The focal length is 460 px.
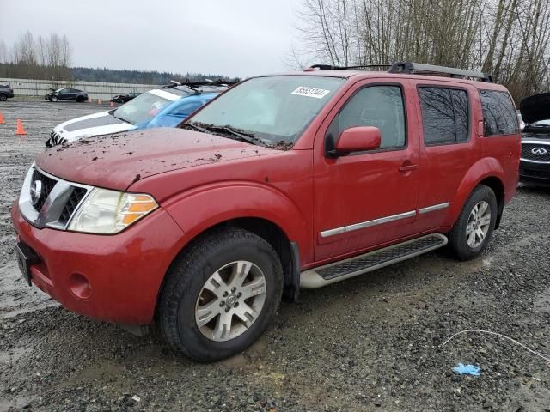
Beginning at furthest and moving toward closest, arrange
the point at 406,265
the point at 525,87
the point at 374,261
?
1. the point at 525,87
2. the point at 406,265
3. the point at 374,261

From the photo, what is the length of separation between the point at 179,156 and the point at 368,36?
20.7 m

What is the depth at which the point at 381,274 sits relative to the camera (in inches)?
172

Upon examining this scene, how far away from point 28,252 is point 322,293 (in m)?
2.27

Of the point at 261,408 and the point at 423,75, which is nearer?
the point at 261,408

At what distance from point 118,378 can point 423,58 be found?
20066 mm

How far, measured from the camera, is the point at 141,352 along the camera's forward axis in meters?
2.92

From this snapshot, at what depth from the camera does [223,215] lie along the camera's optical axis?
262 centimetres

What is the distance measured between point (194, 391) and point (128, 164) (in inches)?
53.0

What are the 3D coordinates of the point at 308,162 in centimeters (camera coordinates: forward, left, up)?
(306, -22, 29)

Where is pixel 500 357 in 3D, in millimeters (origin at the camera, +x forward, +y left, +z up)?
(3049, -1511, -1016)

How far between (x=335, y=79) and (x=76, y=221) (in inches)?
85.3

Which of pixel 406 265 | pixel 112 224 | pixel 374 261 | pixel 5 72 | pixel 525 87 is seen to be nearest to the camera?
pixel 112 224

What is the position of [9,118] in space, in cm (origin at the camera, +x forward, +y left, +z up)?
(2164, 1264, 419)

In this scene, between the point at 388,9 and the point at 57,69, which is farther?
the point at 57,69

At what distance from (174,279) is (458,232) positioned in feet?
10.2

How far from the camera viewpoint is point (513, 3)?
1811 cm

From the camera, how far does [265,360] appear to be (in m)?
2.91

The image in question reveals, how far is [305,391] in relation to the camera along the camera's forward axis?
2607 millimetres

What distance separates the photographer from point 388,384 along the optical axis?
271cm

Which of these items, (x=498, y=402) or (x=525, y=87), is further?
(x=525, y=87)

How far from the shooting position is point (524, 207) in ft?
24.5

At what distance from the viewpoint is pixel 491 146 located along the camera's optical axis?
463 cm
